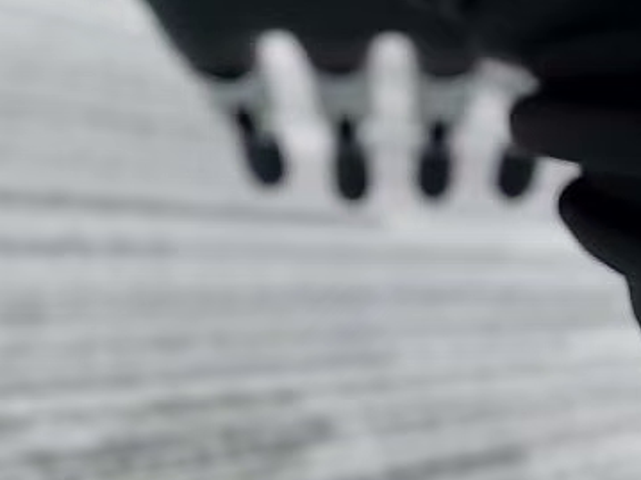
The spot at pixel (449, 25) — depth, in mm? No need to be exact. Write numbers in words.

One hundred nine millimetres.

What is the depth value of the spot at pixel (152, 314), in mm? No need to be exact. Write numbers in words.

Three hundred seven millimetres.

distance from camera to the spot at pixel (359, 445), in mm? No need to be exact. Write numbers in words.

Two hundred eighty-seven millimetres.

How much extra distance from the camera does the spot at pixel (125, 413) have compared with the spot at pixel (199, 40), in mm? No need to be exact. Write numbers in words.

One hundred fifty-three millimetres.

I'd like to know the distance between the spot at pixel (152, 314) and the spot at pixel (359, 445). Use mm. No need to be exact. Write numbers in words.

One hundred twenty-seven millimetres.

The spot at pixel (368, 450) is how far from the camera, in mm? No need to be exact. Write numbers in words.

Two hundred eighty-seven millimetres.

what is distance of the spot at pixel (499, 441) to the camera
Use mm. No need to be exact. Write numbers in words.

Three hundred eleven millimetres.

